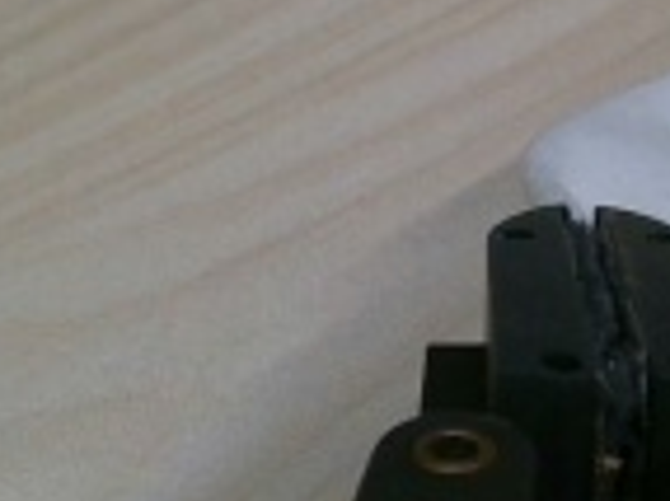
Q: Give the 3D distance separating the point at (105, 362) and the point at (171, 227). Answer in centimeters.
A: 2.1 cm
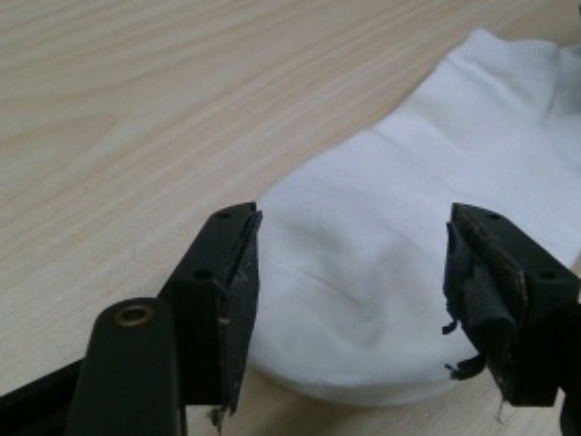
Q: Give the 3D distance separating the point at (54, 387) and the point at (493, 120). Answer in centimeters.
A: 16.1 cm
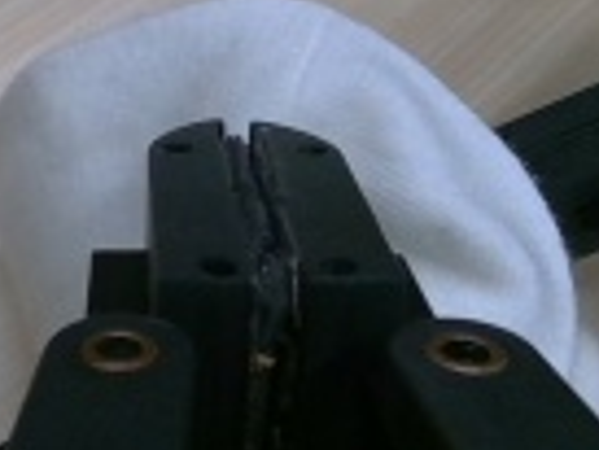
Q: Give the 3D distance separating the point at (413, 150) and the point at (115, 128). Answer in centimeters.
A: 3.0 cm
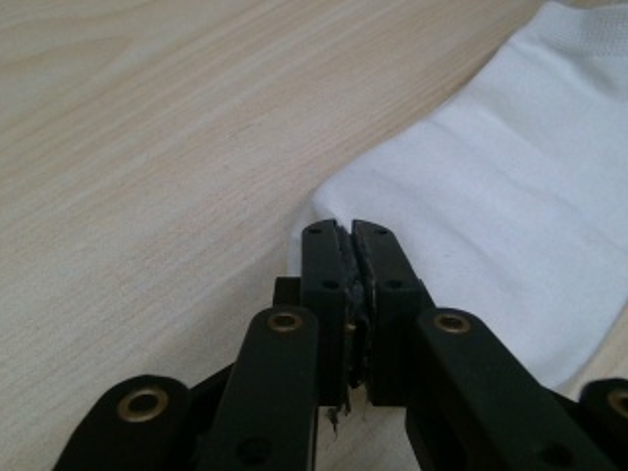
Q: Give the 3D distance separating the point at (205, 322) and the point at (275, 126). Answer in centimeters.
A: 7.2 cm
